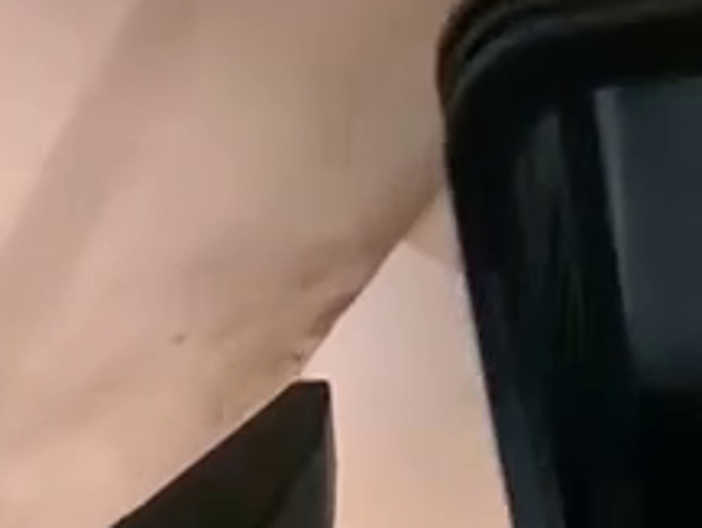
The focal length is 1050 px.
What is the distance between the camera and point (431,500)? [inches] 6.4
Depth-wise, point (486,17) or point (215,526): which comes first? point (215,526)
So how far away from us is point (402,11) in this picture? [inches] 4.8
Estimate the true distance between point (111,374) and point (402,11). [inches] 2.6
